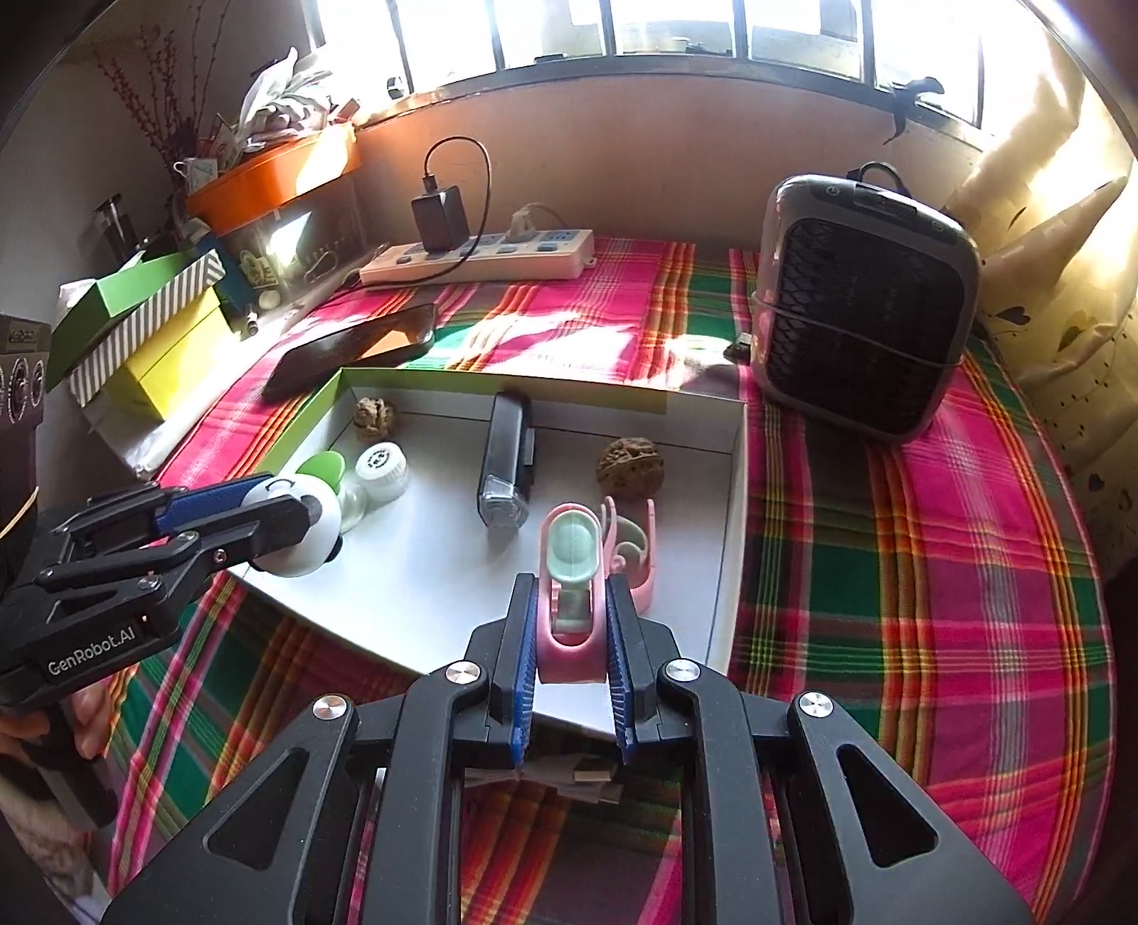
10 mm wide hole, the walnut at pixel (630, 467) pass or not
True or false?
false

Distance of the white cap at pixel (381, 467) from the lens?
210 mm

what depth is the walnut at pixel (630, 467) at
184 mm

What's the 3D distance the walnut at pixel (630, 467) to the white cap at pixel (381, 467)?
124 mm

